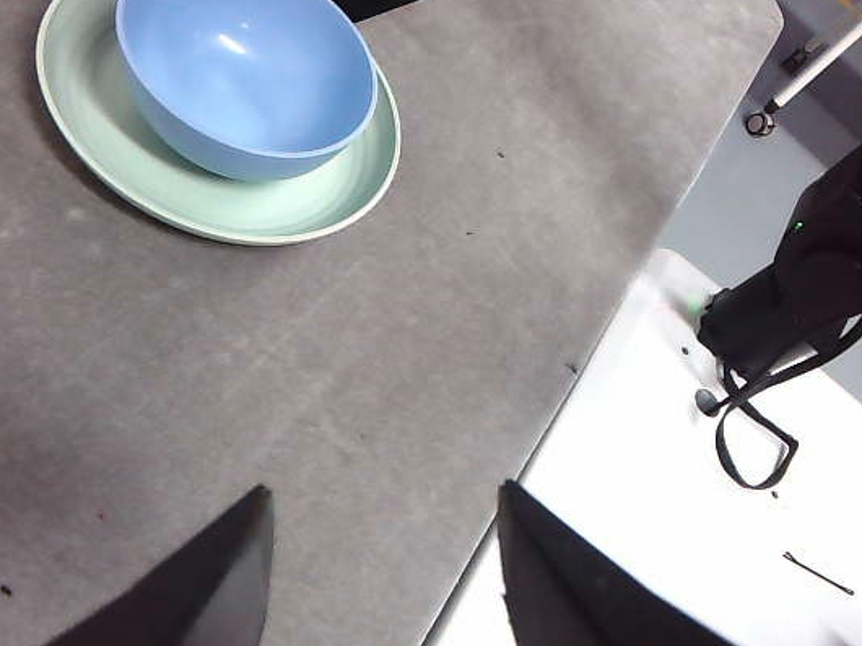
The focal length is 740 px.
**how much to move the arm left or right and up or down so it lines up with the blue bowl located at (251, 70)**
0.083 meters to the left, 0.060 meters up

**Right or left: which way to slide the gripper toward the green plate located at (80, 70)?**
left

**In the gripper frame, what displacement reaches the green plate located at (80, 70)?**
0.163 meters to the left, 0.061 meters up, 0.309 meters forward

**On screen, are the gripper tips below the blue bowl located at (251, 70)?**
yes

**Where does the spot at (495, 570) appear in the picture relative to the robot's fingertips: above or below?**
below

